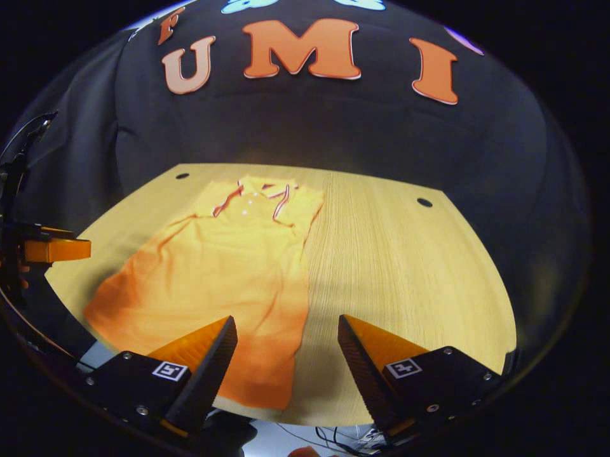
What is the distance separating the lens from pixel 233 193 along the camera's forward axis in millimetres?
490

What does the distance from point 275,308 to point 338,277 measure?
10.9 cm

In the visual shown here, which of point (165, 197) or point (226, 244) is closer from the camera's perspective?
point (226, 244)

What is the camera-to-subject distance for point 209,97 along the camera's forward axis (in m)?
0.516

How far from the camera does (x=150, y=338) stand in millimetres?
165

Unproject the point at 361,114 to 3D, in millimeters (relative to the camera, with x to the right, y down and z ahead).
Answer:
(181, -387, 507)

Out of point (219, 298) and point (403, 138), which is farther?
point (403, 138)

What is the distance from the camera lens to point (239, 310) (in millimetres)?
232

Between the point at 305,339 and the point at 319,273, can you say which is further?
the point at 319,273

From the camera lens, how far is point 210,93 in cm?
50.3

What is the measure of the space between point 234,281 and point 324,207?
0.932 ft

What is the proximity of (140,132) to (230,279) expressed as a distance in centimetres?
84.6

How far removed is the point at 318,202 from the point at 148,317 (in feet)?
1.397

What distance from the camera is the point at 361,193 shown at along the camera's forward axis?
1.792 feet

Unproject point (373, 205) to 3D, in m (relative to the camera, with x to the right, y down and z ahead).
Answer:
(0.172, -0.064, 0.490)

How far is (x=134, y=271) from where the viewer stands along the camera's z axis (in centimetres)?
24.6

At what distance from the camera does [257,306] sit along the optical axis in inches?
9.49

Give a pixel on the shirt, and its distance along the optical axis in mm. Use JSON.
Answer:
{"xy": [218, 273], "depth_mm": 281}
